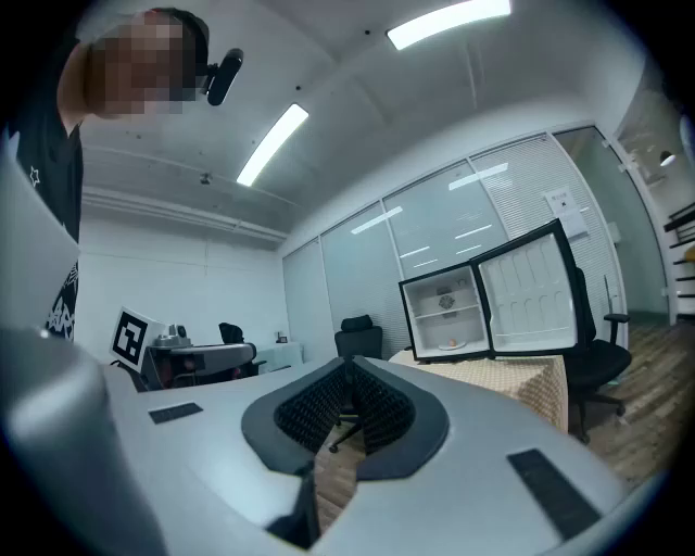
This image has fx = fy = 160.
point [230, 175] distance from point [452, 229] (m): 3.3
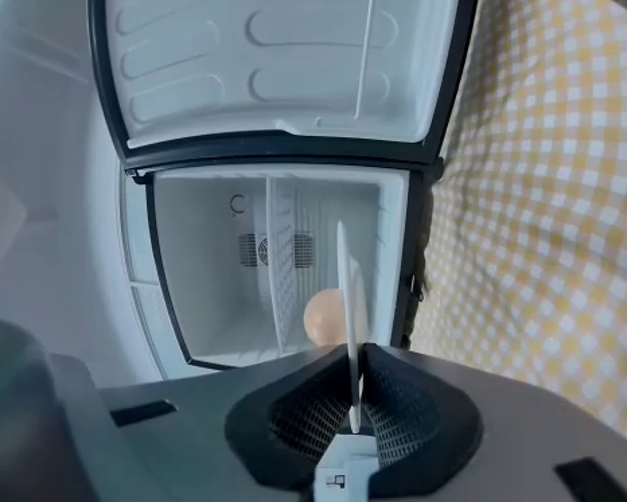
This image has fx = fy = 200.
point [345, 193] distance from point [357, 89] (m): 0.3
